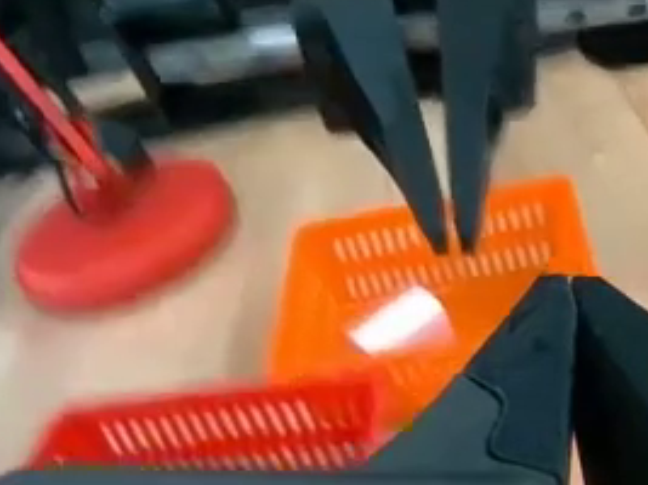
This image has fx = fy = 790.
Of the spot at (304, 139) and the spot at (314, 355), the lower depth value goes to the spot at (314, 355).
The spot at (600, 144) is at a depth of 20.2 inches.
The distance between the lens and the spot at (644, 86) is 22.0 inches.
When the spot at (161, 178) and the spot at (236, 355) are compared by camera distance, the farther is the spot at (161, 178).
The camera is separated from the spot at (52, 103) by 21.3 inches.
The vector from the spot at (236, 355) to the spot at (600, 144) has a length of 10.8 inches.
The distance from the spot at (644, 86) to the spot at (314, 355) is 13.3 inches.
